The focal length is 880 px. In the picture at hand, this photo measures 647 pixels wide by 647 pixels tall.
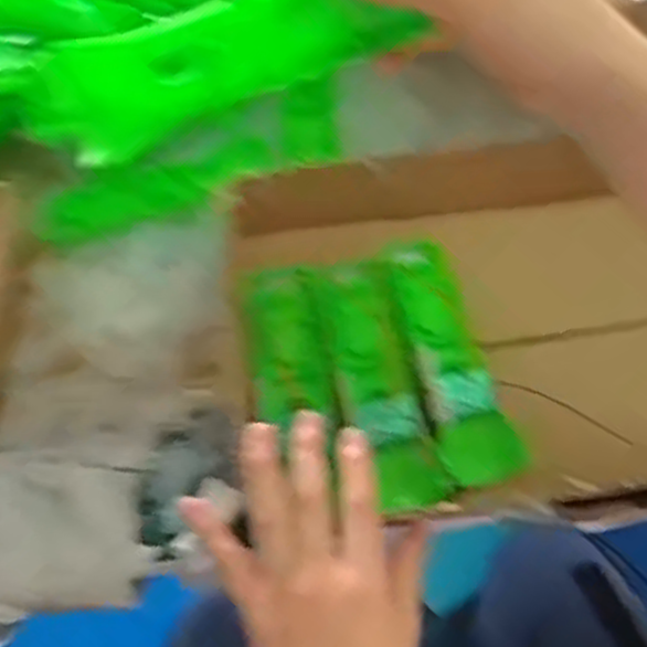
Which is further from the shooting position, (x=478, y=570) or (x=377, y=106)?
(x=478, y=570)

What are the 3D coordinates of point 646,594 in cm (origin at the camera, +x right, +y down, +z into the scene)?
(45.5, 38.2, 121.1)

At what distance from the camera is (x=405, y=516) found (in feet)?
1.576

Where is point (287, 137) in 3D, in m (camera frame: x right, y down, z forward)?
(-0.024, -0.131, 0.615)

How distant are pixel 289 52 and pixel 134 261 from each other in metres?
0.264

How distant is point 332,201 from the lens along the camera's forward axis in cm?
56.4

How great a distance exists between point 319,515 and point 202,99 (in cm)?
21.5

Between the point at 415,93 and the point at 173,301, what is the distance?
0.722ft

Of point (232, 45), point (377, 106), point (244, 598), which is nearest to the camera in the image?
point (232, 45)

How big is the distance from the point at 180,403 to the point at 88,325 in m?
0.080

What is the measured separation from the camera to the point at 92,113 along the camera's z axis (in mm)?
396

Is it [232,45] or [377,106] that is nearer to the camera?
[232,45]

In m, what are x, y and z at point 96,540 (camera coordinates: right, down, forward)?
(-0.129, 0.125, 0.532)

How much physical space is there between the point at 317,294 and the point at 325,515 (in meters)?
0.156

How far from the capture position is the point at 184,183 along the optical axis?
62.6cm

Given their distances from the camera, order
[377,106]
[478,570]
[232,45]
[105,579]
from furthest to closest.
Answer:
[478,570] > [377,106] > [105,579] > [232,45]

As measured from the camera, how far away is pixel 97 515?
539mm

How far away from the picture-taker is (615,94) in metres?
0.344

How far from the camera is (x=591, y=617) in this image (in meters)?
0.711

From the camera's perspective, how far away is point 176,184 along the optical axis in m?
0.629

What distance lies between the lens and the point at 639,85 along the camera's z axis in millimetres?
340

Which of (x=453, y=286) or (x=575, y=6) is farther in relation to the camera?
(x=453, y=286)

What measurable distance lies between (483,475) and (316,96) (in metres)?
0.284
